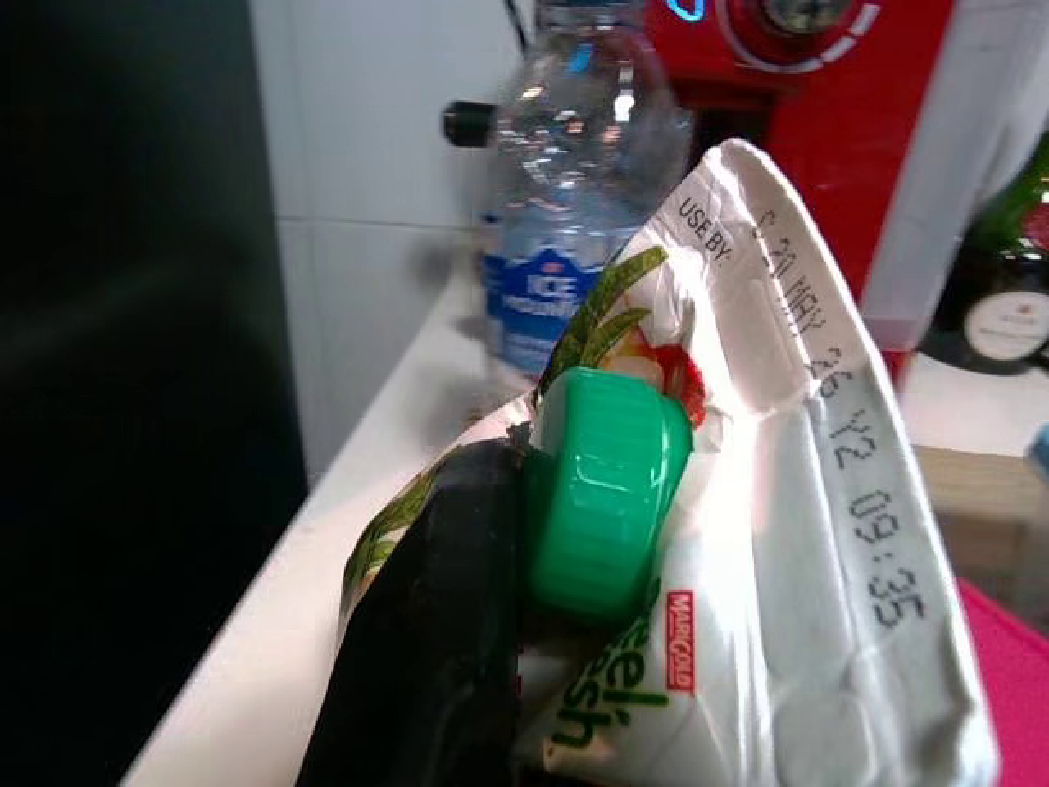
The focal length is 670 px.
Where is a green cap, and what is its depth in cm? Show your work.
Position in the image: (613, 441)
Endpoints: (557, 607), (632, 378)
Size in pixels = sqrt((632 - 557)^2 + (607 - 378)^2) = 241 px
Real size: about 2.6 cm
Depth = focal length * real size / size in pixels = 670 * 2.6 / 241 = 7.2 cm
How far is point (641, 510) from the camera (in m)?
0.066
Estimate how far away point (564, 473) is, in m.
0.068
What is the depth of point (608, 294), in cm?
10.2
